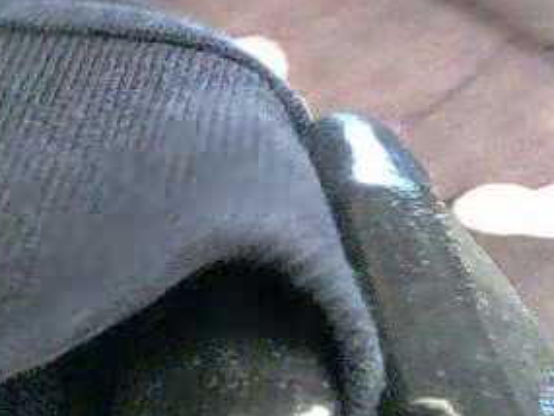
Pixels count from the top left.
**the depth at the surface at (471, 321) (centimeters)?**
6.0 cm

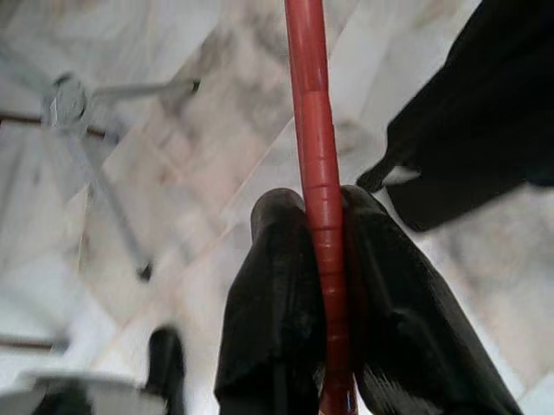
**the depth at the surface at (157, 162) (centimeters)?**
79.7 cm

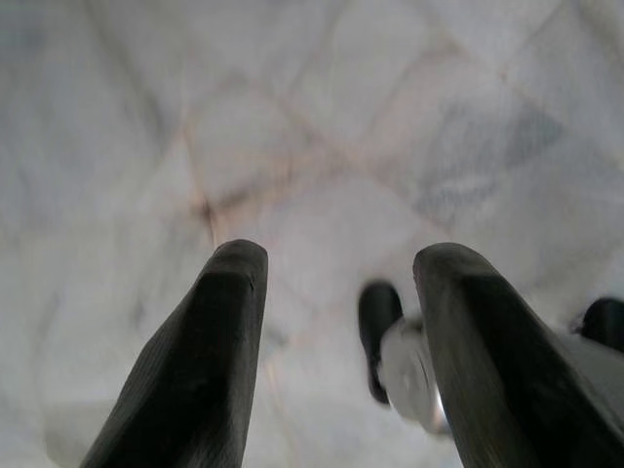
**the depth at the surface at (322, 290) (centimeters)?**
64.4 cm

